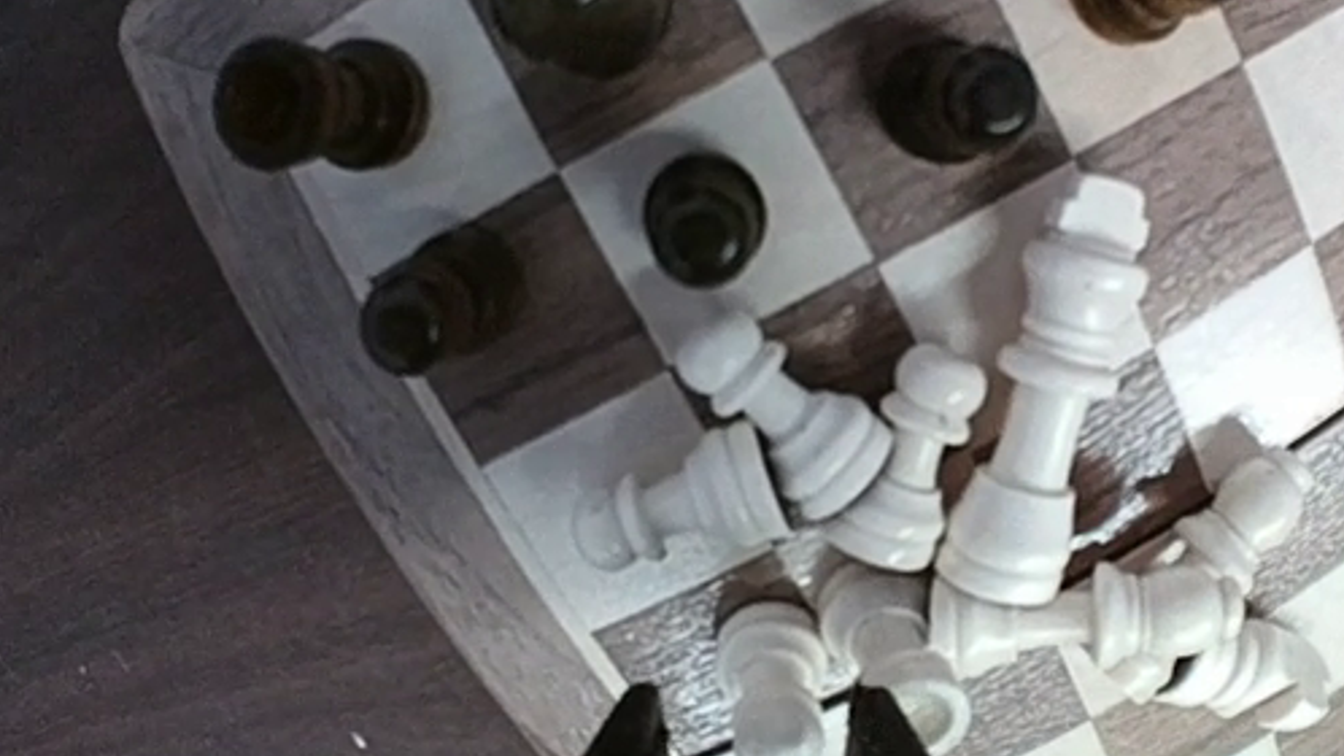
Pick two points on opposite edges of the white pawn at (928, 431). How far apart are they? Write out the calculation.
Actual size ~ 2.8 cm
Edge pixels: (870, 562), (961, 360)
Size in the image = sqrt((961 - 870)**2 + (562 - 360)**2) = 222 px
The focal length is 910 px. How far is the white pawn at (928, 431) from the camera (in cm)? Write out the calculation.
Distance from the camera = focal length * actual size / size in the image = 910 * 2.8 / 222 = 11.5 cm
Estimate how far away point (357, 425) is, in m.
0.119
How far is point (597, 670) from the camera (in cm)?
12.6
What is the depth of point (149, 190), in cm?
13.8
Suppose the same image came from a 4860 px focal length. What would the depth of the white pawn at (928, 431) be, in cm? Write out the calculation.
Distance from the camera = focal length * actual size / size in the image = 4860 * 2.8 / 222 = 61.3 cm
